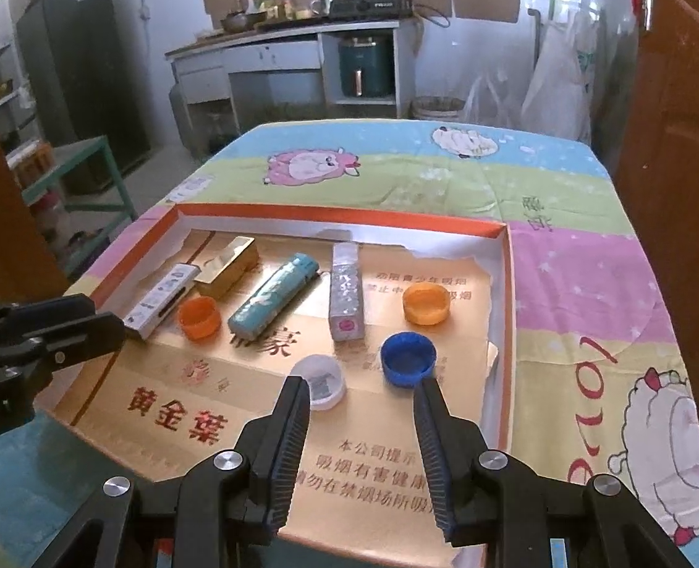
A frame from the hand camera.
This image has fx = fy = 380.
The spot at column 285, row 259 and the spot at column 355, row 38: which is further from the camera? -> the spot at column 355, row 38
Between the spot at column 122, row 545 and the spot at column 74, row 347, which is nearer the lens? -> the spot at column 122, row 545
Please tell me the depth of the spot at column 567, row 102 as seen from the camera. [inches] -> 40.9 inches
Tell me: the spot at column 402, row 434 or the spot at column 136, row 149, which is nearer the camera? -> the spot at column 402, row 434
